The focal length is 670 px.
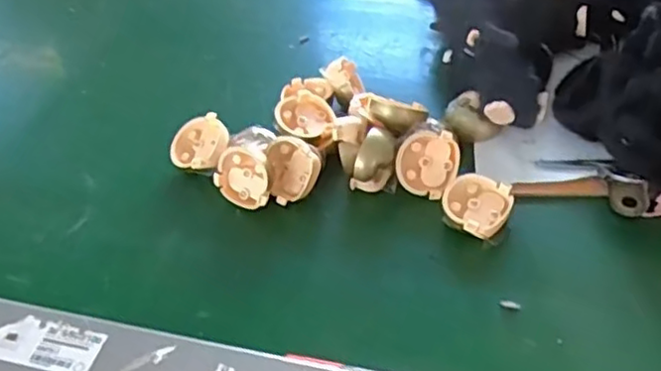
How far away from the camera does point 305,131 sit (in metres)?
0.541

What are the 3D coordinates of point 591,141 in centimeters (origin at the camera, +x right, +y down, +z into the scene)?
(20.2, -3.4, 51.7)

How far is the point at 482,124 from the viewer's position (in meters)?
0.549

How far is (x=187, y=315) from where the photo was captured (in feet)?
1.539

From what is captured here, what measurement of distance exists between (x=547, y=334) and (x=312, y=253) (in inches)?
6.88

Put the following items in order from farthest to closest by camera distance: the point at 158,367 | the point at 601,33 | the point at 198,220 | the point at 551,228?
the point at 601,33 → the point at 198,220 → the point at 551,228 → the point at 158,367

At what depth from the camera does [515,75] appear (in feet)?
1.692

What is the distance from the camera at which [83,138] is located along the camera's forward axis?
0.592 metres

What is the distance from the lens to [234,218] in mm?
526

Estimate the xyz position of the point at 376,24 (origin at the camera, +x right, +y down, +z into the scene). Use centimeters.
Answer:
(4.8, -16.7, 69.1)

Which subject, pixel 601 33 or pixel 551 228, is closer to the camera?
pixel 551 228

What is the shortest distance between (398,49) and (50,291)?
38.5cm

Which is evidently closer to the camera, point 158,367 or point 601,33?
point 158,367

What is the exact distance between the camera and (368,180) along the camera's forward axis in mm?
508

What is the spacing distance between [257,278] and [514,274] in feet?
0.598

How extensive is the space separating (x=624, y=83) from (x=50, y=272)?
1.475ft

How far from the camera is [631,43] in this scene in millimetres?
513

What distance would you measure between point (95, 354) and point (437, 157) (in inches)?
10.99

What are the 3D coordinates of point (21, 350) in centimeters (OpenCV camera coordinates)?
(-19.7, 10.5, 42.4)

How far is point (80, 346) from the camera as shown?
42.3 cm

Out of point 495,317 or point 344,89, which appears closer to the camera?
point 495,317

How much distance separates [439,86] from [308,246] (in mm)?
216

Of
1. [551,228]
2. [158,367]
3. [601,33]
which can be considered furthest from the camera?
[601,33]
